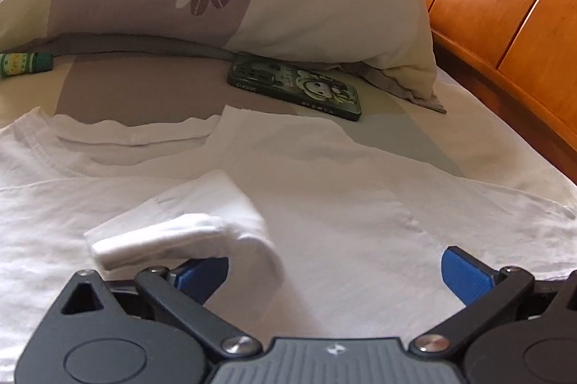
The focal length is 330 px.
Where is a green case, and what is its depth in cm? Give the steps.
Location: (294, 85)
Endpoints: (231, 66), (360, 104)
Span in the image = √((360 - 231)² + (104 - 66)²) = 134 px
Actual span ≈ 15.7 cm
Distance = focal length · actual span / span in the image = 330 · 15.7 / 134 = 38.7 cm
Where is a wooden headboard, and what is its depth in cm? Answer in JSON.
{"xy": [559, 5], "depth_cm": 50.5}
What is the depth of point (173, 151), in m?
0.221
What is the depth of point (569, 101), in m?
0.513
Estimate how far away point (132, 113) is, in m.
0.236
